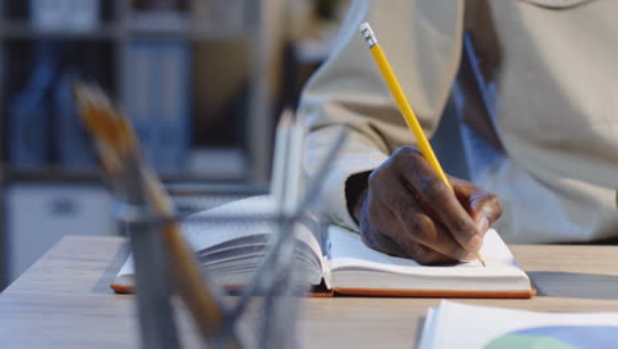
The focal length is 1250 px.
Operator: closer one? the open book seen at (341, 259) / the book page seen at (240, 238)
Answer in a sentence.
Robot: That would be the book page.
Operator: Camera-to-binder on shelf seen at (161, 99) range? Tell me briefly.
Robot: Looks like 94.8 in.
Operator: Find the depth of the yellow pencil. Tell me briefly.
Robot: 37.7 in or so.
